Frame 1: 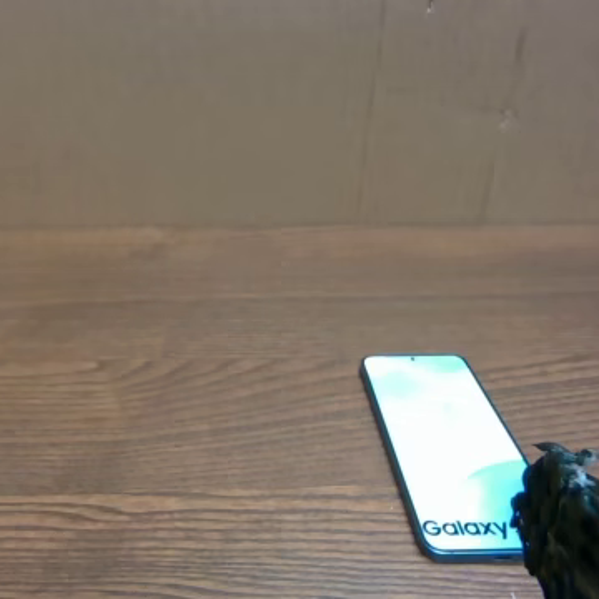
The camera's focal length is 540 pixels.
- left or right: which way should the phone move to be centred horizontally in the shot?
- Left
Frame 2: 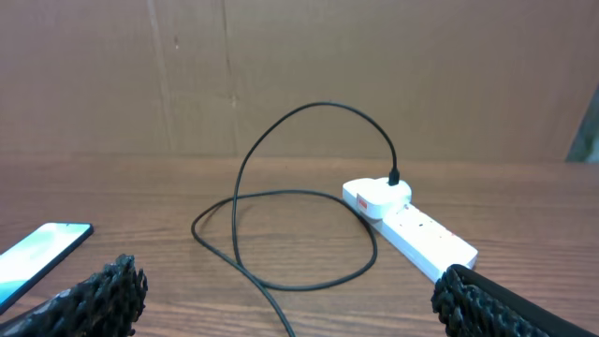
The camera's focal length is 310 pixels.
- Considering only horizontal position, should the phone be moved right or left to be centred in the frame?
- Right
